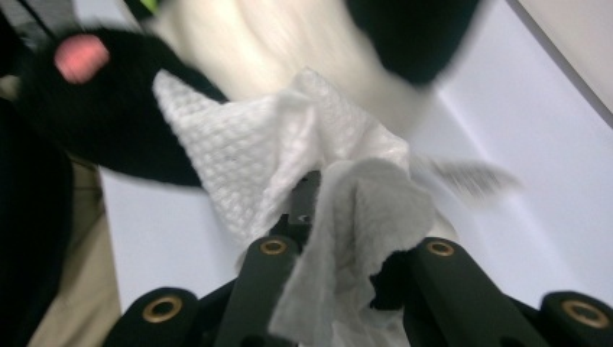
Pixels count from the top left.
Which of point 245,185 or point 551,276 is the shorter distance from the camera?
Answer: Point 245,185.
distance point 172,282 and point 464,67
[centimetres] Roughly is fine.
Answer: 23 centimeters.
Which one's nearer, point 464,67 or point 172,282?
Answer: Point 172,282.
What distance separates point 308,171 from the camera (centimetres)? Roughly is fine.
Answer: 11 centimeters.
So how far away from us is point 493,275 in this picture (centimetres)? Roughly is fine.
Answer: 16 centimeters.
Along the viewing direction, how far away is point 127,71 (centimetres)? Roughly is fine.
Answer: 10 centimeters.
what's the real distance point 245,185 to point 127,71
[centimetres] Roughly is fine.
Answer: 5 centimeters.
